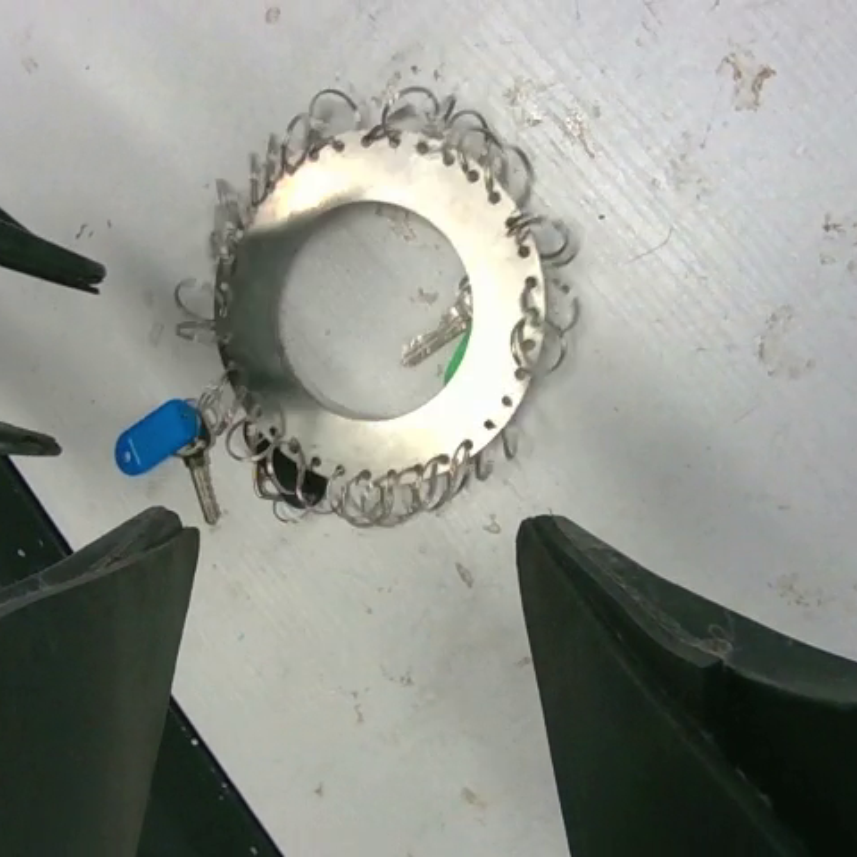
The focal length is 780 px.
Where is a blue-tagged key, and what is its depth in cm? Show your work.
Position in the image: (165, 429)
Edges: (116, 464), (195, 411)
Size in pixels = √((195 - 116)² + (464 - 411)²) = 95 px
True size ≈ 4.6 cm
Distance from the camera = focal length × true size / size in pixels = 780 × 4.6 / 95 = 37.8 cm
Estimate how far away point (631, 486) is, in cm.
29.3
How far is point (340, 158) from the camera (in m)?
0.317
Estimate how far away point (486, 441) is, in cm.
31.0
